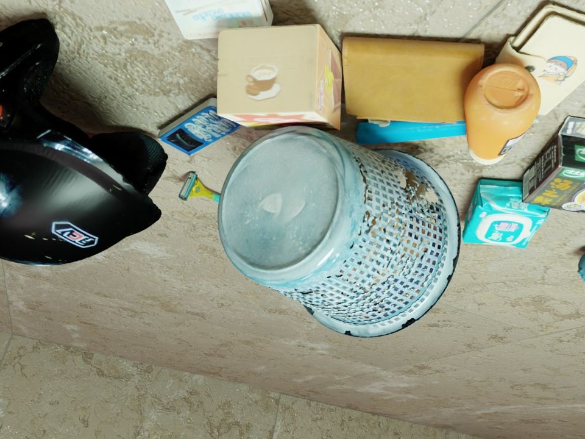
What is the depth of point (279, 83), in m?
0.485
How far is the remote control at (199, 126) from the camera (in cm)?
68.7
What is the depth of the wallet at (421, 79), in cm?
55.8
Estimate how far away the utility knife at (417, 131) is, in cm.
62.3
